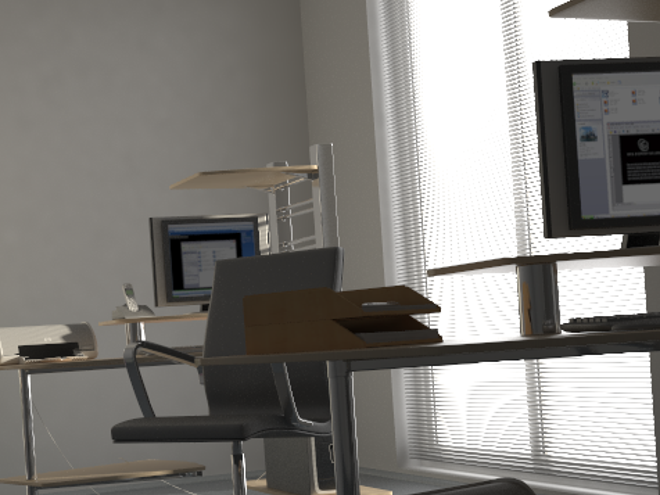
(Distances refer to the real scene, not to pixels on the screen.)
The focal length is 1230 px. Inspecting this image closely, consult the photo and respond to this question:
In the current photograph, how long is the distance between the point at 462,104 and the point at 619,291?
1.31 metres

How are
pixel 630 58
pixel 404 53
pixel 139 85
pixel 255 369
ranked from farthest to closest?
1. pixel 139 85
2. pixel 404 53
3. pixel 255 369
4. pixel 630 58

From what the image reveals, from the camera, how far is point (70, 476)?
186 inches

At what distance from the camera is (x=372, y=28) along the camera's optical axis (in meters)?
6.58

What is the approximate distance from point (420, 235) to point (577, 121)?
365cm

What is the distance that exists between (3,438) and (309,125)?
2.52m

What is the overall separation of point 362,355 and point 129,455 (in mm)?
4808

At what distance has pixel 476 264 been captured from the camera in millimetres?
2547

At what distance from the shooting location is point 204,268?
5175 millimetres

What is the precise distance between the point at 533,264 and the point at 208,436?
4.40 feet

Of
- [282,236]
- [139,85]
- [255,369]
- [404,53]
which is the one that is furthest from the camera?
[139,85]

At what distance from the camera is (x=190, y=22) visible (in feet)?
23.0

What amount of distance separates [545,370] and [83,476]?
83.6 inches

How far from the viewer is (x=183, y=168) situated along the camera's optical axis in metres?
6.90

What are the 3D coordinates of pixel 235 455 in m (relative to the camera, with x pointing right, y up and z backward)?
(-0.29, -0.64, -3.76)

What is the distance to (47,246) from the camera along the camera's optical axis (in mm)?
6518

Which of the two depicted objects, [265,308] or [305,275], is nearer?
[265,308]

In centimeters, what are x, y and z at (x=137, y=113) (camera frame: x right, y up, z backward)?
(-106, 74, -681)

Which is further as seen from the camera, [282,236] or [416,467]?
[416,467]

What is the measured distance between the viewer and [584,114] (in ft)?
8.76

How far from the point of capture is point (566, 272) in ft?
17.7

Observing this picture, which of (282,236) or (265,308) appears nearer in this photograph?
(265,308)

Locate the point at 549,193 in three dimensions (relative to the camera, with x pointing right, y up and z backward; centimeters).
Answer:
(46, 11, -265)
